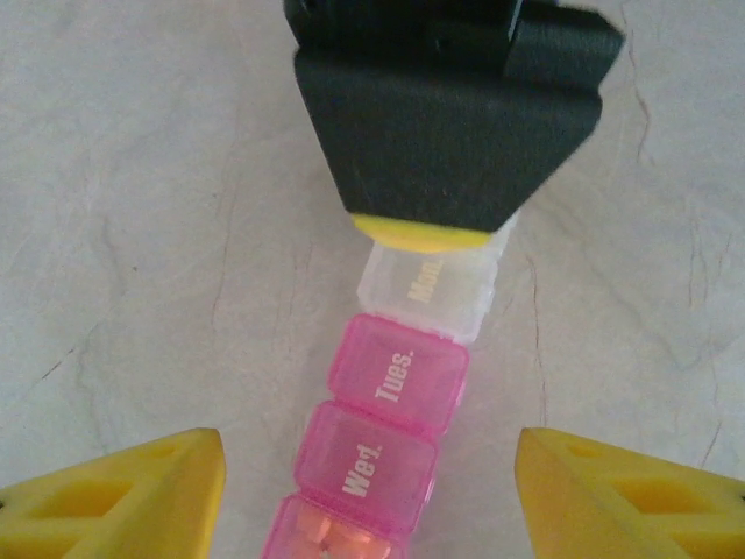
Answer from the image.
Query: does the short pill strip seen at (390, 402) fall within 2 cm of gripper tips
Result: no
